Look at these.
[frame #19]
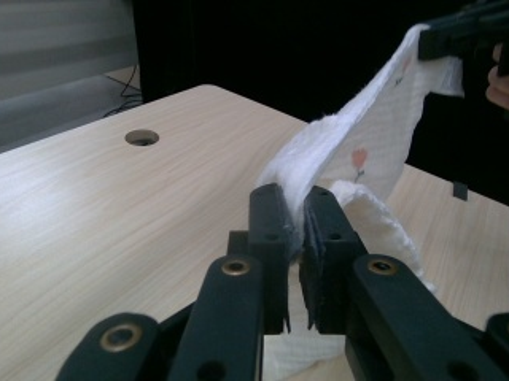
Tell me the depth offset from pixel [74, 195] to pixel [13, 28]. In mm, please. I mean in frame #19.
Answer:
~864 millimetres
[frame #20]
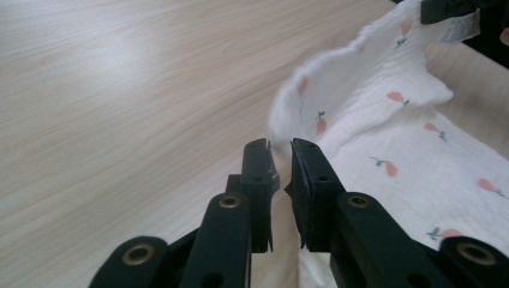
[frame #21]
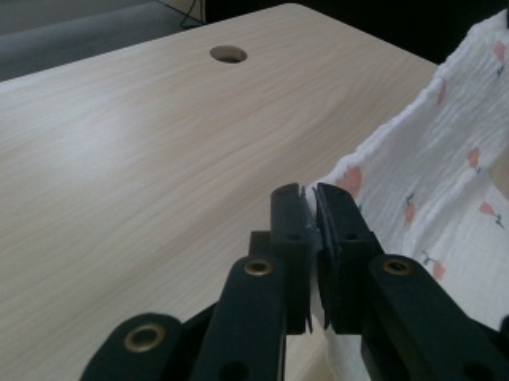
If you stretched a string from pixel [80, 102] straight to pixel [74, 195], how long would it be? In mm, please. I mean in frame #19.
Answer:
~1692 millimetres
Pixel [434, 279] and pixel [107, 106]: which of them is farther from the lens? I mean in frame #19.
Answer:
pixel [107, 106]
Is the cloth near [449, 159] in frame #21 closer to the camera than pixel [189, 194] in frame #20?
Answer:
no
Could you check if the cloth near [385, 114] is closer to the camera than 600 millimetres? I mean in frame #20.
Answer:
yes
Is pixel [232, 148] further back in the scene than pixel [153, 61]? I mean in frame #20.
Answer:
no
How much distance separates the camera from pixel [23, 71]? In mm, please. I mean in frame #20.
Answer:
~213 millimetres
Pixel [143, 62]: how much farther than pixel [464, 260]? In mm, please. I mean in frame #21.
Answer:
~154 millimetres
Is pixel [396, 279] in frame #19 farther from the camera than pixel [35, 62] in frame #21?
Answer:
no
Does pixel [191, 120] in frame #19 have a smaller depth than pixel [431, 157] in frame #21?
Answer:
no
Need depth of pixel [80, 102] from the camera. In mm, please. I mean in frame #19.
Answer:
~1841 millimetres
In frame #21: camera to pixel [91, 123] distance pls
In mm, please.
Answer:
~332 millimetres
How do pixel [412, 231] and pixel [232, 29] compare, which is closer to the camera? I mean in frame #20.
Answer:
pixel [412, 231]
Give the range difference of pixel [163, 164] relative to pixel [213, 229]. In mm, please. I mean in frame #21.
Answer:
~42 millimetres
